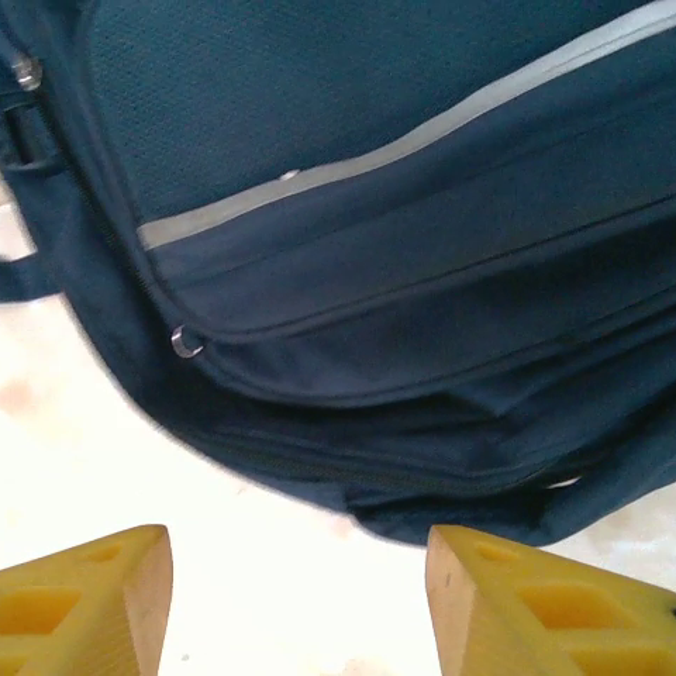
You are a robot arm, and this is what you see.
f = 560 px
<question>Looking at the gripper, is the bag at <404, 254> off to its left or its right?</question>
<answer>Right</answer>
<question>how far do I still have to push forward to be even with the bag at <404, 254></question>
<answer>10.3 cm</answer>
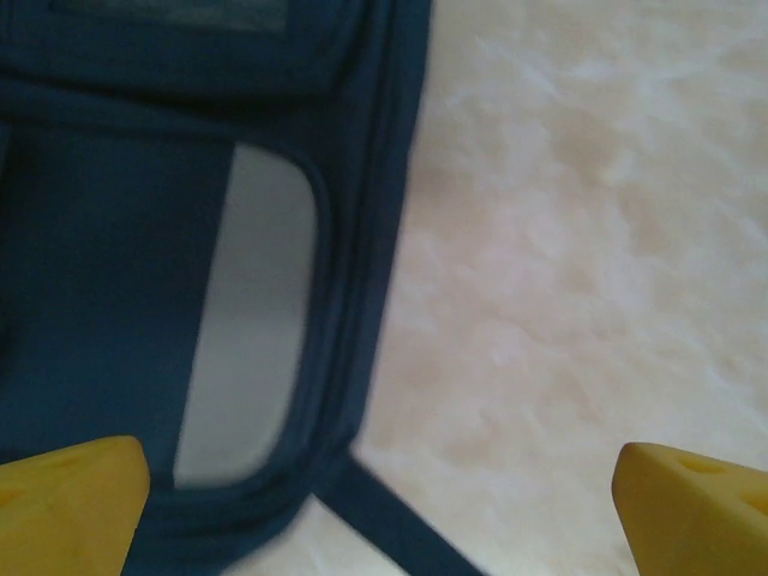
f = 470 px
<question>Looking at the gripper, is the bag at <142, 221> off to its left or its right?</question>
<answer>Left</answer>
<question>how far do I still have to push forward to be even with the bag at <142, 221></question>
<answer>13.2 cm</answer>
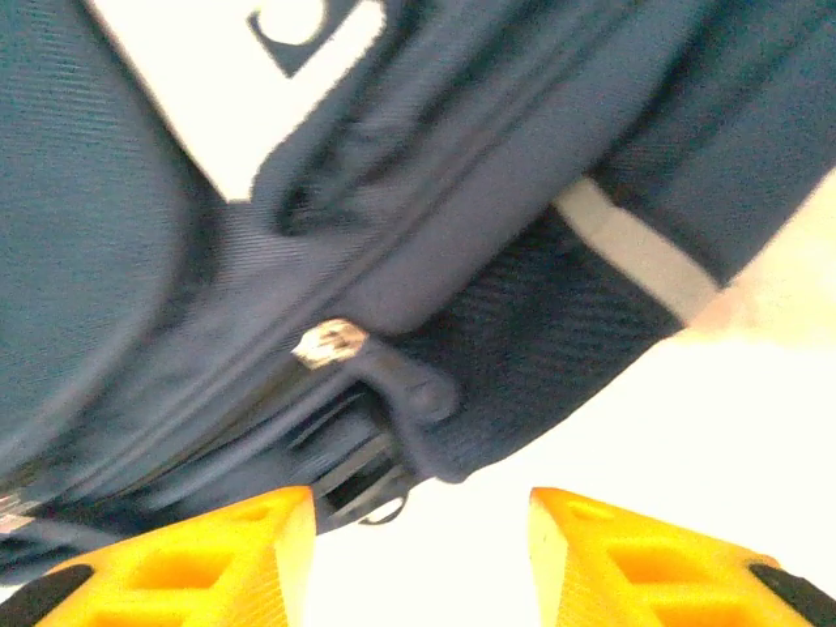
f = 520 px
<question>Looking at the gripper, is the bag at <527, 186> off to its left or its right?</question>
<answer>Right</answer>
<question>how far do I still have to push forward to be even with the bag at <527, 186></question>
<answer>4.1 cm</answer>
